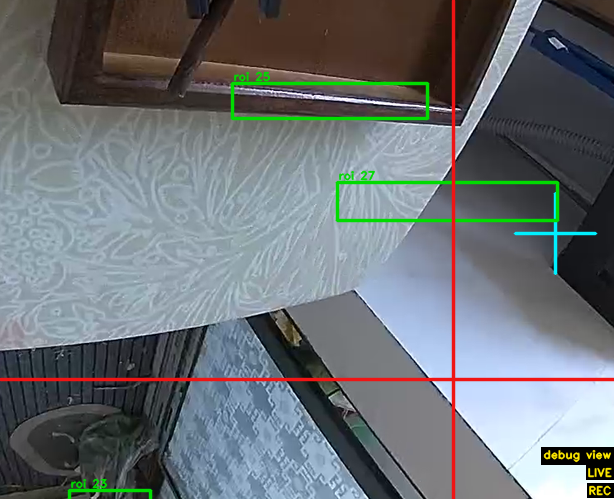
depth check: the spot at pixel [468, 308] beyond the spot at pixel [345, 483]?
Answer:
No
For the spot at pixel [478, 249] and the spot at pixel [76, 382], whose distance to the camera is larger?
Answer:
The spot at pixel [76, 382]
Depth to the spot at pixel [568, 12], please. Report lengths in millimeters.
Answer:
1013mm
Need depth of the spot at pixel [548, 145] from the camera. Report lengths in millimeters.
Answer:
1044mm
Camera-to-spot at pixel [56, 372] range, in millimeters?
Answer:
1139mm
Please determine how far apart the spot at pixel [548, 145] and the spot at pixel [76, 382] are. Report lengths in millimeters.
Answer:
1285mm
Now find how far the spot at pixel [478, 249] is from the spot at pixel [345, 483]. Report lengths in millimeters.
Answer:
435mm
